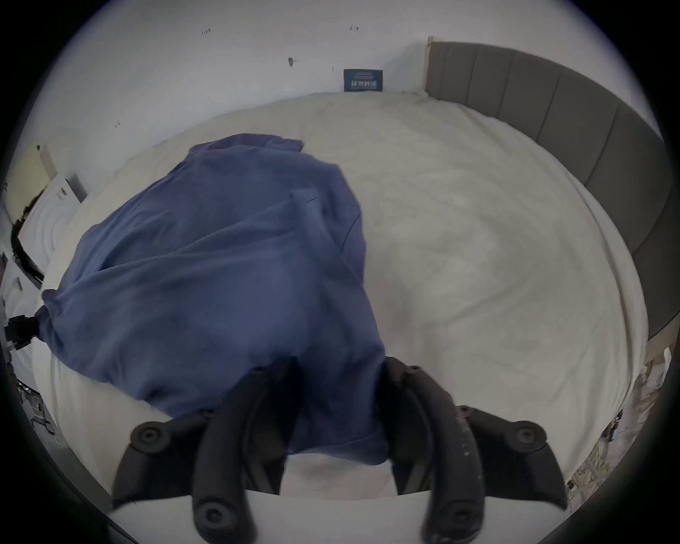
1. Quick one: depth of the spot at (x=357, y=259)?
13.7 centimeters.
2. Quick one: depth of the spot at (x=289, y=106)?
44.4 centimeters.
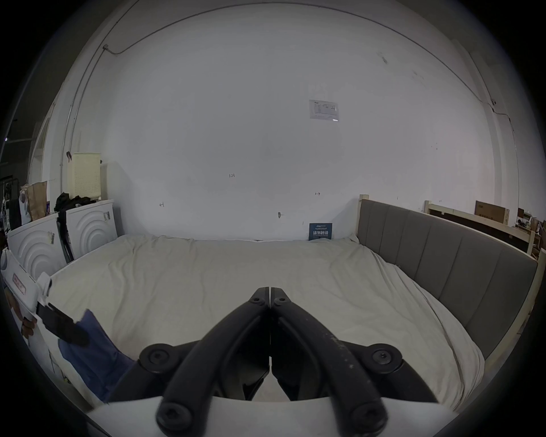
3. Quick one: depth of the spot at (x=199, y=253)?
87.2 centimeters.
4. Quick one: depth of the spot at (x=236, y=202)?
114.0 centimeters.
